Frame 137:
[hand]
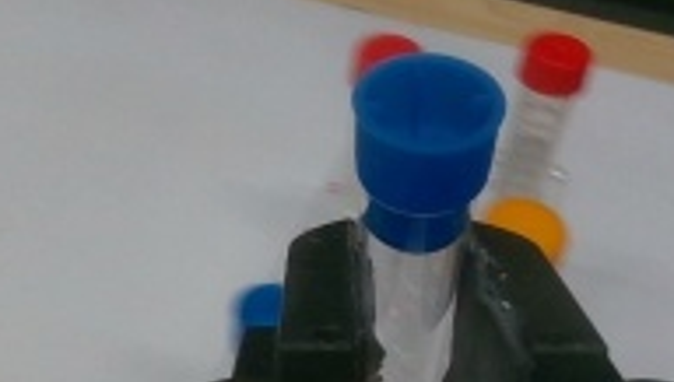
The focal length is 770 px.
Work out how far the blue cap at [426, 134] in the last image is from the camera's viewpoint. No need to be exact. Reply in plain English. Somewhere near 3 in.
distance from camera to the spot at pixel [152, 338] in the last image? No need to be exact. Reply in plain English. The depth is 11 in.
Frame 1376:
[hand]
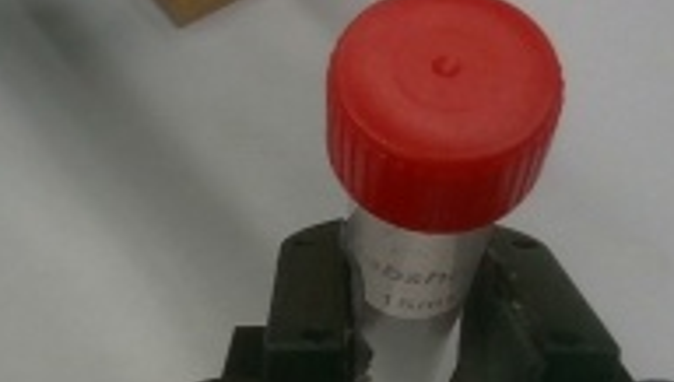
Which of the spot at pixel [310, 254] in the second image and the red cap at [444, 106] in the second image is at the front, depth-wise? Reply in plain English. The red cap at [444, 106] in the second image is closer to the camera.
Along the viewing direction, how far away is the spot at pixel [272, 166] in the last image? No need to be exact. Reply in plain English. That's 9 in.
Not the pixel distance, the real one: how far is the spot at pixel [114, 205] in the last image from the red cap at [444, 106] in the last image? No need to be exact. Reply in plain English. Just about 7 in.
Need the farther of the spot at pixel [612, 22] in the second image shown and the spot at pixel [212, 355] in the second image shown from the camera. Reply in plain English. The spot at pixel [612, 22] in the second image shown is further away.
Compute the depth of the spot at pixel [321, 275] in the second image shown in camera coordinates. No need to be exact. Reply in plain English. 4 in or so.
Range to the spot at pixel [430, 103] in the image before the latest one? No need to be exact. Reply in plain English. The camera is 3 in from the spot at pixel [430, 103] in the image before the latest one.
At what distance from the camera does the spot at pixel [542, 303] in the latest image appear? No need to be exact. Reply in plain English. Maybe 3 in.
